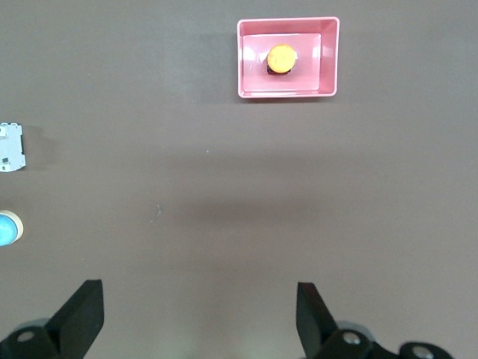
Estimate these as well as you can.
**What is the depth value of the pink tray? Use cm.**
52.9 cm.

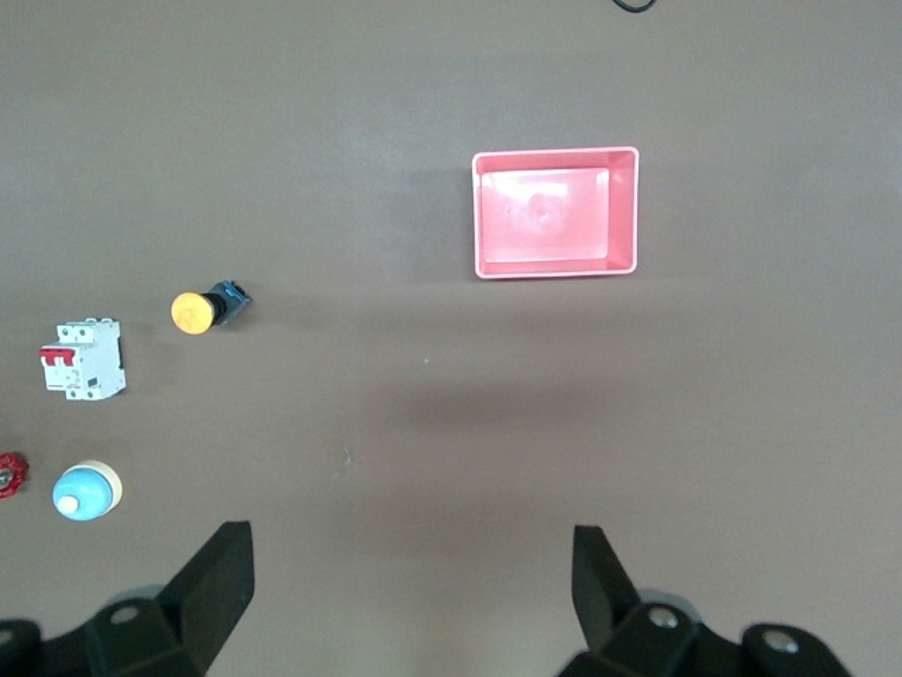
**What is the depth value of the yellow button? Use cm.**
49.4 cm.

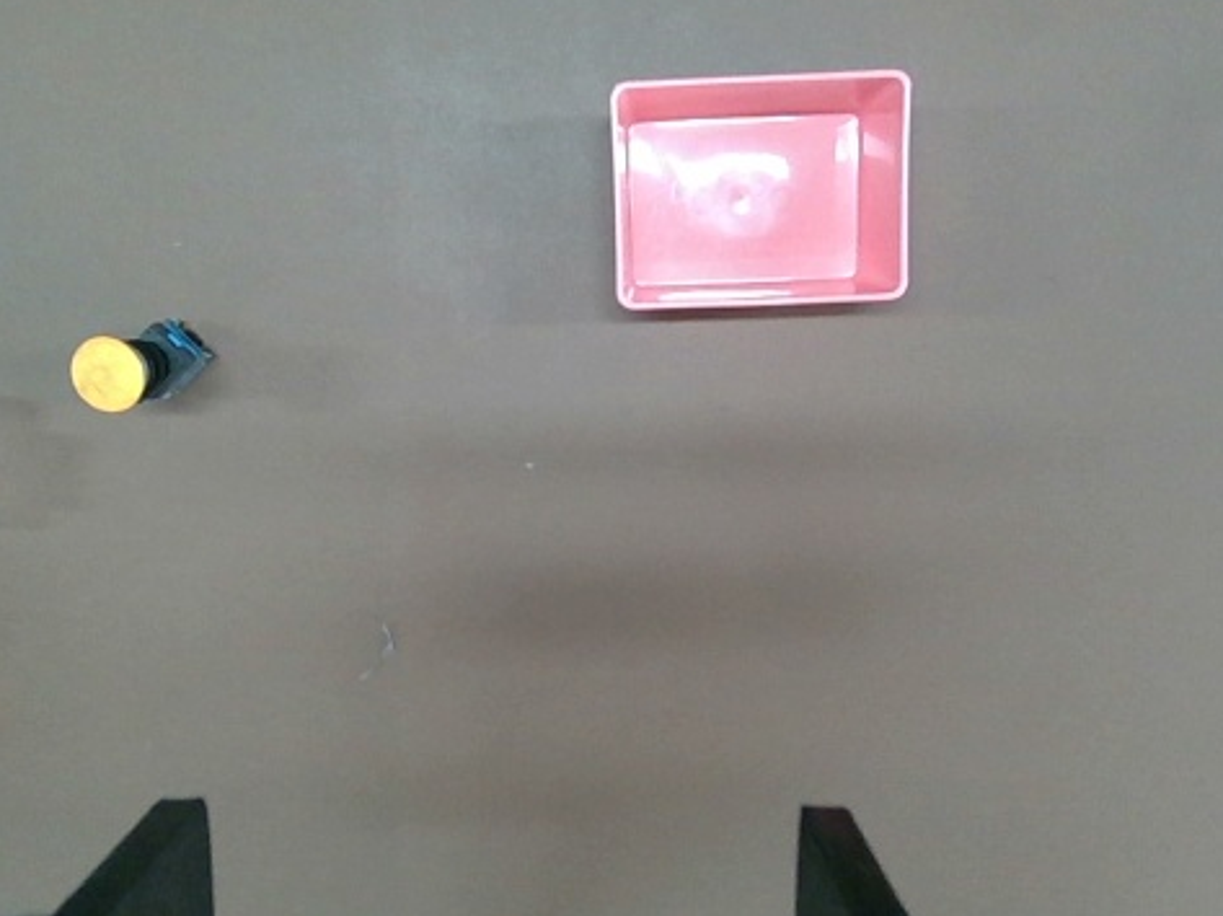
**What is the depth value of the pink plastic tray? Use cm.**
55.3 cm.

